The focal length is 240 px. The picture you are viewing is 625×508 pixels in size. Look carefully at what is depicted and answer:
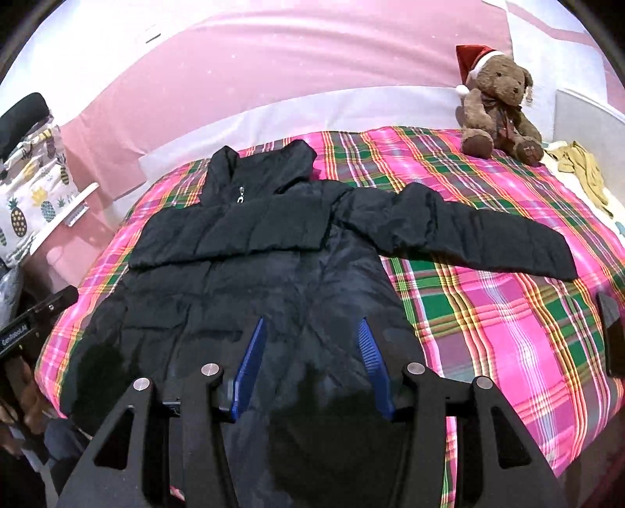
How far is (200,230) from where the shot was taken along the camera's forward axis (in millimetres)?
383

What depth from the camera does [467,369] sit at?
190 mm

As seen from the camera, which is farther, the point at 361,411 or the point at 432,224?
the point at 432,224

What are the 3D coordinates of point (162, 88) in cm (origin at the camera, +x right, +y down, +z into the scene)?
(-60.3, -70.7, 64.1)

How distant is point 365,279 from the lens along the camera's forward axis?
0.27 metres

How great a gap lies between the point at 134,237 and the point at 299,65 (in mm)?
765

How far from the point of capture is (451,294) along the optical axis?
0.877 feet

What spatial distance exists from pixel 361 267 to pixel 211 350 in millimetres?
195

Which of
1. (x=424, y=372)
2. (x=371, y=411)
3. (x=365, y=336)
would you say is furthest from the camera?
(x=371, y=411)

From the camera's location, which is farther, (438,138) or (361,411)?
(438,138)

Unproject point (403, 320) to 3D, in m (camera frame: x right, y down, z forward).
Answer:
(0.092, 0.057, 0.223)

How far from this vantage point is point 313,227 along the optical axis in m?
0.35

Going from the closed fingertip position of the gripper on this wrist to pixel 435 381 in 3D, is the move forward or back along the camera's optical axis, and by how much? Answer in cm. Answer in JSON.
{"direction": "back", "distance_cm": 6.7}

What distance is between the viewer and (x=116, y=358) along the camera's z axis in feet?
0.76

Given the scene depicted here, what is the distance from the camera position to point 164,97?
670 mm

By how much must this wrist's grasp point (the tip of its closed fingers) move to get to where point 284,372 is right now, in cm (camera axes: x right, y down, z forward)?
(-2.5, 6.4, 7.6)

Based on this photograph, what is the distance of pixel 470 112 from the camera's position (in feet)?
1.70

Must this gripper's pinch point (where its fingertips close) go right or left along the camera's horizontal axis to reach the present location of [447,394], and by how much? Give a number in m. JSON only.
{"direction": "right", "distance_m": 0.042}

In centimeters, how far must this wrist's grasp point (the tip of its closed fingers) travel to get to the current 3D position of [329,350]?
9.7

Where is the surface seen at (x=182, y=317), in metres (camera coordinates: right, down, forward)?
(-0.165, 0.069, 0.272)

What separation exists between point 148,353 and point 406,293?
33.2cm

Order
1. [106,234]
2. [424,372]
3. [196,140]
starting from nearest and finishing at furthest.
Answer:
[424,372] → [106,234] → [196,140]

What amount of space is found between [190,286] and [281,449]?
25.3 centimetres

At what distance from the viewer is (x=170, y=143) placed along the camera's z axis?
2.689 ft

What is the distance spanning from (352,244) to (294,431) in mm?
240

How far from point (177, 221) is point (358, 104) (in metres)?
0.72

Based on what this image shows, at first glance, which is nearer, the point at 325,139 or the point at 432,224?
the point at 432,224
